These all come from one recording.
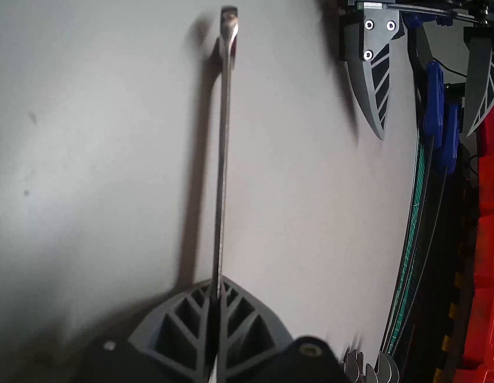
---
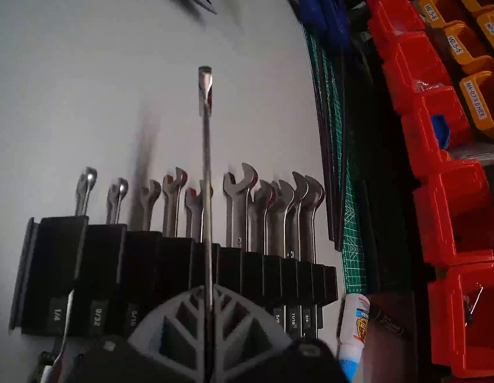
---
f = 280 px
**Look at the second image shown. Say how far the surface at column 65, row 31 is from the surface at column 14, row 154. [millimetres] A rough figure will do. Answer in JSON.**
{"result_mm": 98}

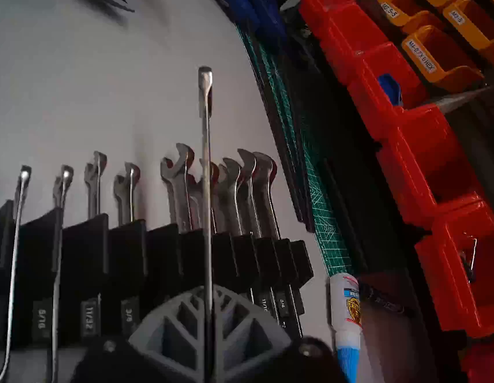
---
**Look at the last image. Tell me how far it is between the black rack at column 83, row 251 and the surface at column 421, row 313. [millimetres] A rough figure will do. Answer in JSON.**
{"result_mm": 506}

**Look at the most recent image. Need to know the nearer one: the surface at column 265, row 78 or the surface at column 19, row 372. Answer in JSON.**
{"result": "surface at column 19, row 372"}

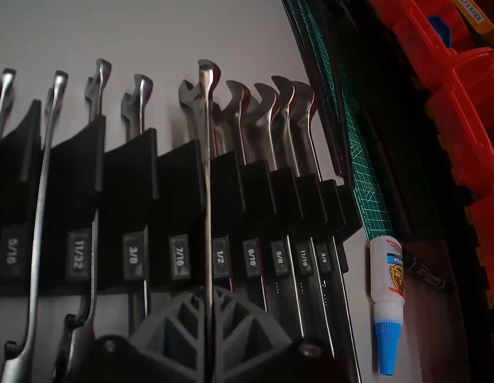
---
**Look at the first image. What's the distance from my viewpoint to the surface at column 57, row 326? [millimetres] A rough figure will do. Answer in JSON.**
{"result_mm": 68}

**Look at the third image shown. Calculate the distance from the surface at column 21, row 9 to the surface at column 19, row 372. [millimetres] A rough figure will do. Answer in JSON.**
{"result_mm": 255}

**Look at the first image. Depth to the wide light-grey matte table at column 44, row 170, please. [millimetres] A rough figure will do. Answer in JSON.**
{"result_mm": 68}

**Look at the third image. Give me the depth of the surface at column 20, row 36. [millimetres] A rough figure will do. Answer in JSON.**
{"result_mm": 167}

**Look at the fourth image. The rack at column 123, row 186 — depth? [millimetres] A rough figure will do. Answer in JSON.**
{"result_mm": 96}

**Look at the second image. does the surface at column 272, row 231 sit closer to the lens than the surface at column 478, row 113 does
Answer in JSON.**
{"result": true}

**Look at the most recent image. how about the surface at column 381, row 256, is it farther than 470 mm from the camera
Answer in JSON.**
{"result": false}

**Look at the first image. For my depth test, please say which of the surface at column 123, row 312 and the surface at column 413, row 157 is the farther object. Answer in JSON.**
{"result": "surface at column 413, row 157"}

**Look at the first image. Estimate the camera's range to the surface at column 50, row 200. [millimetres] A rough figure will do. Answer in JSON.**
{"result_mm": 69}

